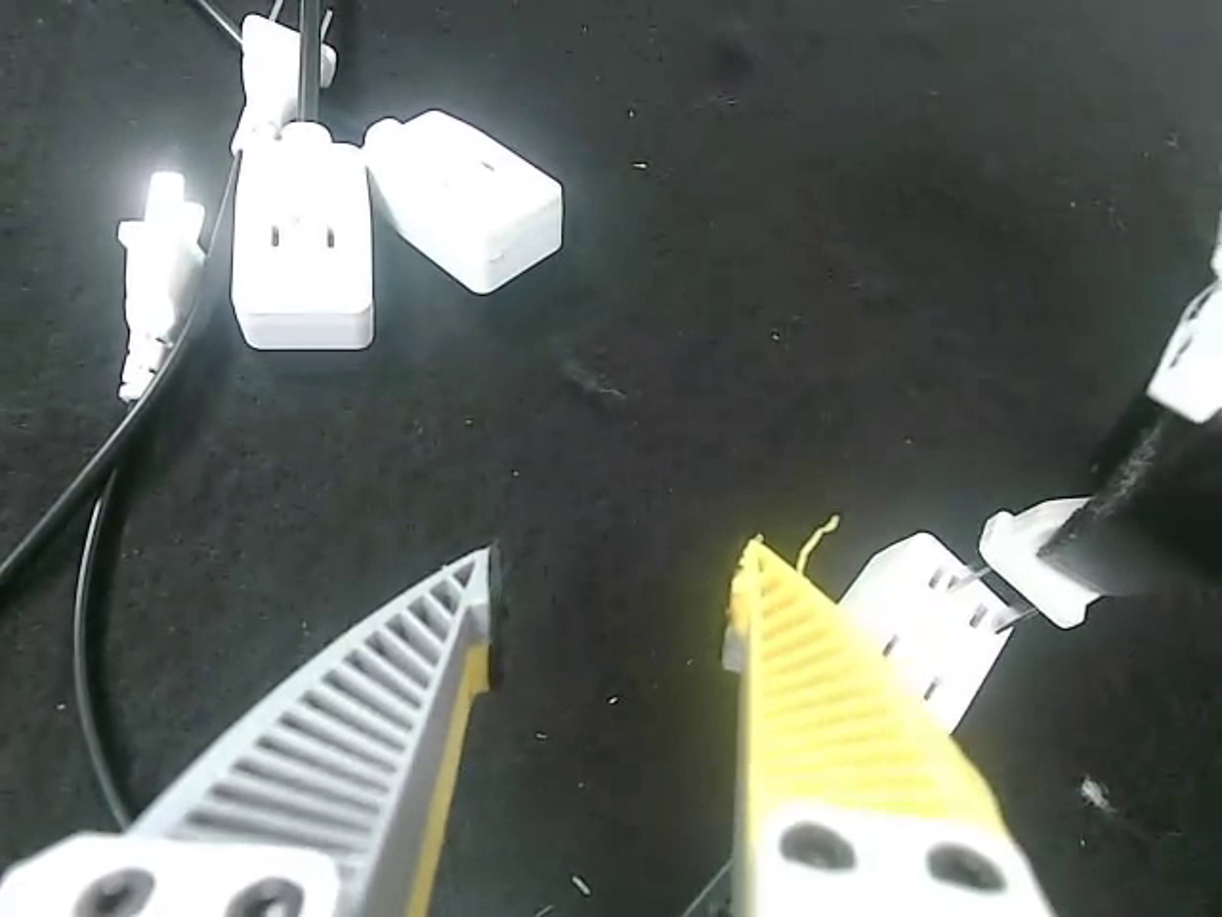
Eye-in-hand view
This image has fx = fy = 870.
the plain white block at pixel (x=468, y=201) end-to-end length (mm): 59
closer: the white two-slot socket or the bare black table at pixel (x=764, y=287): white two-slot socket
